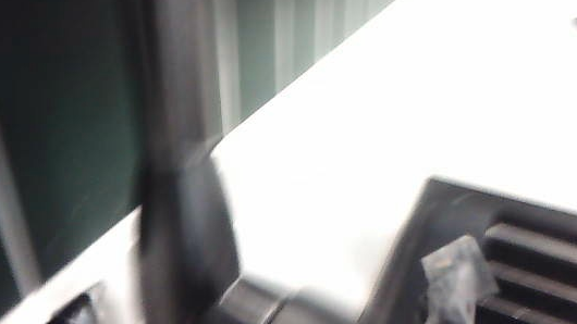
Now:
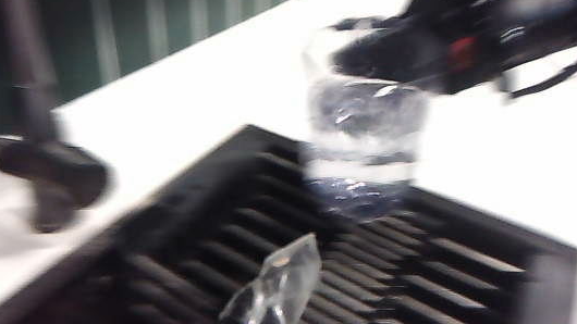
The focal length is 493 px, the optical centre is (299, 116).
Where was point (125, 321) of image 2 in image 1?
out of view
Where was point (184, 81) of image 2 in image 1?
[310, 117]
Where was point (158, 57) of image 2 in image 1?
[281, 82]
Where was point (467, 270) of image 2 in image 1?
out of view
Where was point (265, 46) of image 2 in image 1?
[378, 62]
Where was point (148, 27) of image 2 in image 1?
[273, 34]
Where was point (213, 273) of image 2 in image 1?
out of view
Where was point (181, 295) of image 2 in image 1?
out of view
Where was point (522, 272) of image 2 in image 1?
out of view
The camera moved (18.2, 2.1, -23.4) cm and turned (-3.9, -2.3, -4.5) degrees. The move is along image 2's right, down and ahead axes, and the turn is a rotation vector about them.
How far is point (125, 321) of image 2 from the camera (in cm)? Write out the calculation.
In image 1: out of view, so can't triangulate
Estimated depth ≈ 46.5 cm
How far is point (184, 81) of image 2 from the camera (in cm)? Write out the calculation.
In image 1: (310, 117)
Lens distortion: small
Without the rotation = (310, 117) rotated by (3.9, 2.3, 4.5) degrees = (331, 85)
Disparity in x = 331 − 184 = 147 px
Pixels from centre = 331 − 299 = 32 px
Depth = (focal length × move right − pixels from centre × move ahead) / disparity = (493 × 18.2 − 32 × (-23.4)) / 147 = (8972.6 − (-748.8)) / 147 = 9721.4 / 147 = 66.1 cm
